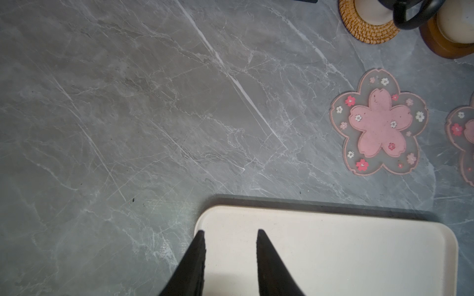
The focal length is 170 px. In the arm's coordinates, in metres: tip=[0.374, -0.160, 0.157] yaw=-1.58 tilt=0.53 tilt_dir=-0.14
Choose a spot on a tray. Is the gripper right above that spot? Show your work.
Tray: at (333, 255)
Spot straight below the gripper: (222, 190)
Error right in the picture: about 0.163 m
Error up in the picture: about -0.092 m
Picture right, in the arm's axes = (cos(yaw), sin(yaw)) = (cos(-1.58), sin(-1.58)) = (-0.009, -1.000)
Picture up, in the arm's axes = (-sin(yaw), cos(yaw)) = (1.000, -0.009)
Move = error right * picture right + error up * picture up = 0.163 * (-0.009, -1.000) + (-0.092) * (1.000, -0.009) = (-0.093, -0.162) m
Goal = tip + move = (0.374, -0.160) + (-0.093, -0.162) = (0.281, -0.322) m
Length of the move = sqrt((-0.093)^2 + (-0.162)^2) = 0.187 m
Lined up (within 0.02 m)? 0.187 >= 0.02, so no
